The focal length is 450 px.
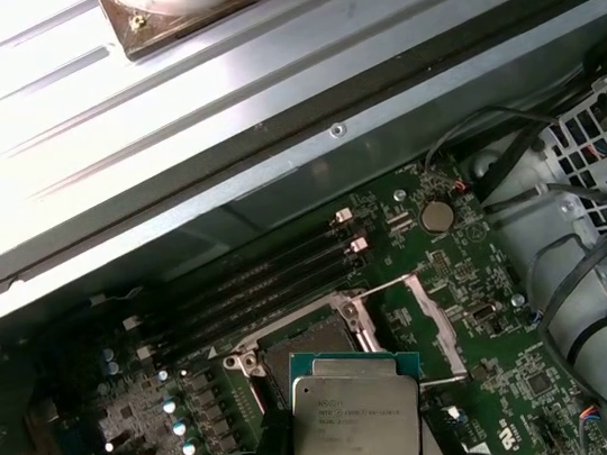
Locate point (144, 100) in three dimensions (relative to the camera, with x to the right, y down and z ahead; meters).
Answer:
(-0.113, -0.091, 0.323)

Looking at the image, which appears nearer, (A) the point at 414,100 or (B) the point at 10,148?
(A) the point at 414,100

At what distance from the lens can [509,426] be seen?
0.881 ft

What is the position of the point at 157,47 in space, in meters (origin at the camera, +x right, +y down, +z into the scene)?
(-0.105, -0.130, 0.327)

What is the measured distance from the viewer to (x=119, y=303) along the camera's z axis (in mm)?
284

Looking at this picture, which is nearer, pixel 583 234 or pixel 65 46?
pixel 583 234

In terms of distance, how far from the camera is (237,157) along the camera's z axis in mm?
144

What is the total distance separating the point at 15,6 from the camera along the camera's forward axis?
13.53 inches

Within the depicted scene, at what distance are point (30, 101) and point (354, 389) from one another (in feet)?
1.048

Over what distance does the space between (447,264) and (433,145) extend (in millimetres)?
78

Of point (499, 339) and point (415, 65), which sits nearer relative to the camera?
point (415, 65)

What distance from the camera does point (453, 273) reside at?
0.282 metres

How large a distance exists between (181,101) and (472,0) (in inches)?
8.60

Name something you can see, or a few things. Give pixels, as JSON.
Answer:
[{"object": "cpu cover", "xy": [437, 324]}]

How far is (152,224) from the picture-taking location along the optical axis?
144mm

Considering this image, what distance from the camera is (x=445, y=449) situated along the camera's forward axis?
11.4 cm

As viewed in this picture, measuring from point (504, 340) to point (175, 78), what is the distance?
0.941 ft

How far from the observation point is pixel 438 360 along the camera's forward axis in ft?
0.907
